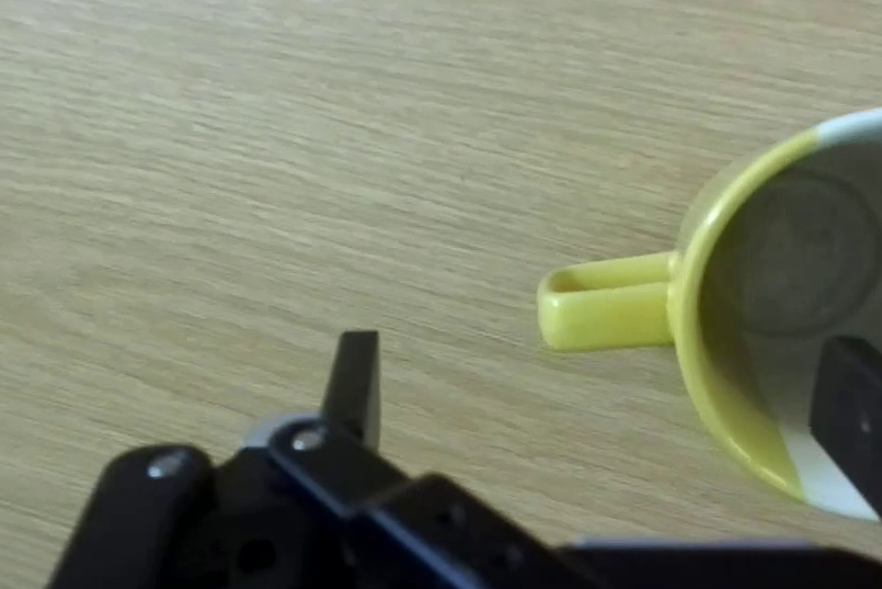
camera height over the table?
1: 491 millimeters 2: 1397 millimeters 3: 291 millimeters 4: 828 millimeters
3
